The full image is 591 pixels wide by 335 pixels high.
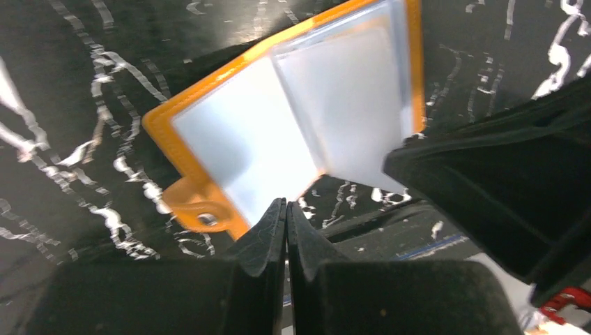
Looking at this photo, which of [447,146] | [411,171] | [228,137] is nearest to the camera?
[447,146]

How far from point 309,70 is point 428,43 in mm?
79

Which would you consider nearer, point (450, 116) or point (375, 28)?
point (375, 28)

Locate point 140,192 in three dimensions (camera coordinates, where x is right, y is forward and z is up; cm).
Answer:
(-9.5, 19.0, -1.4)

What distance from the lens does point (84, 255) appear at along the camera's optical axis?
20.7cm

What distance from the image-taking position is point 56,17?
12.8cm

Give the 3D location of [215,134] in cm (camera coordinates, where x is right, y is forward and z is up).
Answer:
(-4.3, 17.4, 2.1)

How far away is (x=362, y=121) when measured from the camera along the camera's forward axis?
7.31 inches

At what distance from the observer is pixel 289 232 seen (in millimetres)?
101

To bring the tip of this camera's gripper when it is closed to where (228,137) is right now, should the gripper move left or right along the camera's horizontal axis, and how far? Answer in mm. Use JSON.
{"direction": "left", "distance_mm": 34}

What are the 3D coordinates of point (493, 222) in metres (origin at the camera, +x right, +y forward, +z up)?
(0.089, 0.130, -0.023)

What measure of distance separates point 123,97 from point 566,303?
20.4 cm

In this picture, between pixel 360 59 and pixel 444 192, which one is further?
pixel 360 59

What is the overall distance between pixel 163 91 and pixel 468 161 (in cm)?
15.1

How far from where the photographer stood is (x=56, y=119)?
0.495 feet

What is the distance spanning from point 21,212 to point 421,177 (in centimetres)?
22.6

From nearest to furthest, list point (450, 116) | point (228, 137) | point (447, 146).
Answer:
point (447, 146) < point (228, 137) < point (450, 116)

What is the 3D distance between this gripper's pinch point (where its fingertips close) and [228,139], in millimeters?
57

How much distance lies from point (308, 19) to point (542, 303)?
159 millimetres

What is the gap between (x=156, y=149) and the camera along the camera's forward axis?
0.176m

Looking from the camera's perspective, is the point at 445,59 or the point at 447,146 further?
the point at 445,59

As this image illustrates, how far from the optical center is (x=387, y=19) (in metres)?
0.163

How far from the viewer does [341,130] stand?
19.2 centimetres

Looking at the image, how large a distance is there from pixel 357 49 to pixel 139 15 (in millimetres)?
110

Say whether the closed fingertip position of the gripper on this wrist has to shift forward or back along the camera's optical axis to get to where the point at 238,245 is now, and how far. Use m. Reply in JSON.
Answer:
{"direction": "back", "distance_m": 0.060}

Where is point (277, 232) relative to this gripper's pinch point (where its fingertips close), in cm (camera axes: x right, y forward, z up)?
(-0.2, -5.0, -0.3)

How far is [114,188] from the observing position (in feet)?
0.601
